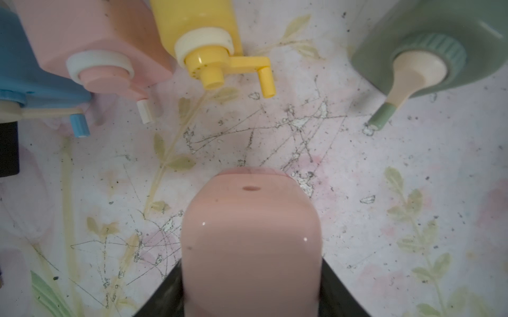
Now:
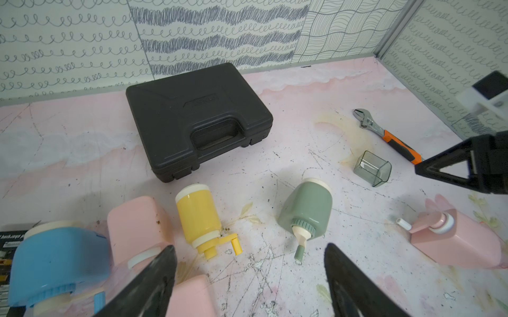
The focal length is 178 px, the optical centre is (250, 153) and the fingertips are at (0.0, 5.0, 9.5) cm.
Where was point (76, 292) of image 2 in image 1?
[31, 106]
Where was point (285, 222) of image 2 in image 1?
[376, 52]
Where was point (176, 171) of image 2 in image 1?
out of view
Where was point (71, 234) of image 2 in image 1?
out of view
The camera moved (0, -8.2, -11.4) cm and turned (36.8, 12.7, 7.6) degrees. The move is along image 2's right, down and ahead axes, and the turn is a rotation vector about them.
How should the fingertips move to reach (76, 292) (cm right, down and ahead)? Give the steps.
Same point in image 1: (31, 106)
Lens distortion: small
Corrected for the turn = (31, 106) rotated by (-36.8, -12.7, -7.6) degrees = (-147, 284)
Shift in x = -147 - 76 = -223 px
Pixels from centre = -147 - 250 = -397 px
Depth = (focal length * move right - pixels from centre * move ahead) / shift = (178 * 0 - (-397) * (-11.4)) / (-223) = (0 - 4525.8) / (-223) = -4525.8 / (-223) = 20.3 cm
Right of the camera ~ -19.9 cm
Down from the camera ~ 14.9 cm
Offset = (right, down, depth) - fingertips = (-19.9, 14.9, 20.3) - (0.0, 5.0, 9.5) = (-19.9, 9.9, 10.8) cm
If I closed now, would that point be between the fingertips? no
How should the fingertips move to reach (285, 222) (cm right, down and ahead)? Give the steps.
Same point in image 1: (376, 52)
Lens distortion: small, but non-square pixels can throw off triangulation
Depth ~ 27.9 cm
Right of the camera ~ 5.4 cm
Down from the camera ~ 10.1 cm
Offset = (right, down, depth) - fingertips = (5.4, 10.1, 27.9) - (0.0, 5.0, 9.5) = (5.4, 5.1, 18.4) cm
If I closed now, would that point be between the fingertips? no
